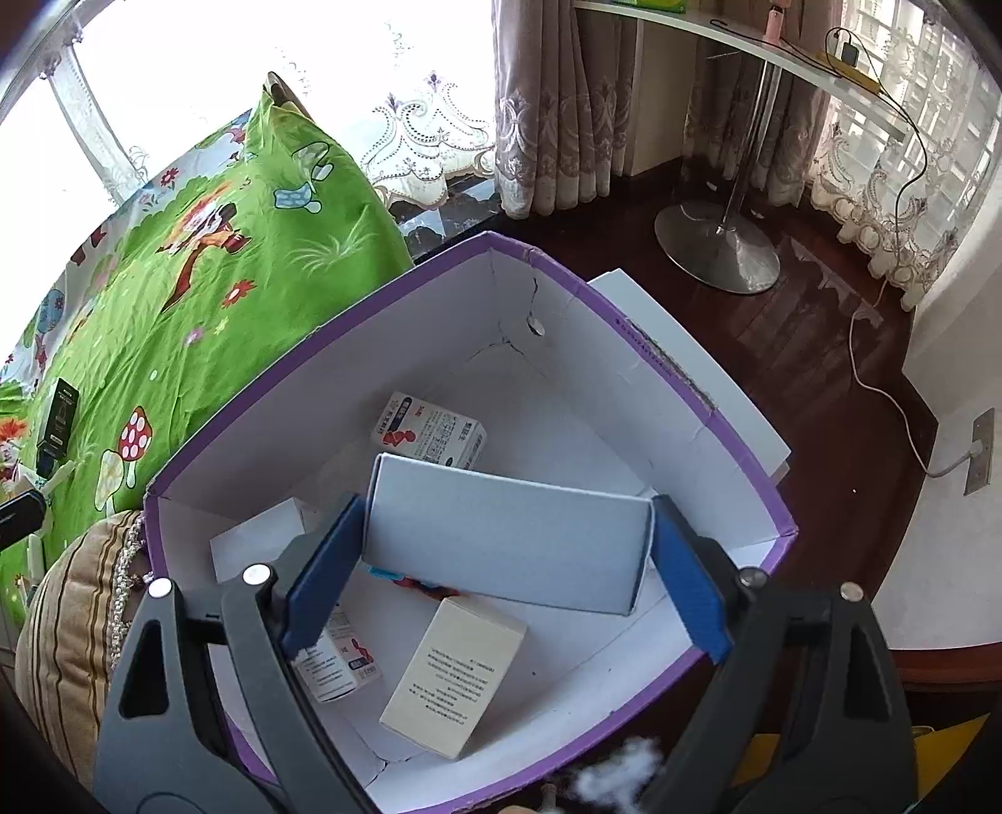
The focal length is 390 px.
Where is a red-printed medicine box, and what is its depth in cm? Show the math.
Position in the image: (429, 432)
Edges: (379, 418), (480, 451)
Size in the image = √((480 − 379)² + (451 − 418)²) = 106 px
Real size ≈ 7.4 cm
Distance = focal length × real size / size in the image = 390 × 7.4 / 106 = 27.2 cm
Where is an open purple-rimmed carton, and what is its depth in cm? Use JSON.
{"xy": [627, 326], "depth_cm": 18.6}
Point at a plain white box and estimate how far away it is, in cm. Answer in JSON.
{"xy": [260, 545], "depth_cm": 19.2}
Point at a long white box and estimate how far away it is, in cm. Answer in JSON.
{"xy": [508, 539], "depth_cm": 10.2}
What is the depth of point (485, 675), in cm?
16.7
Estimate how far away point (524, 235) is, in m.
1.09
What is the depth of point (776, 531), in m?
0.14
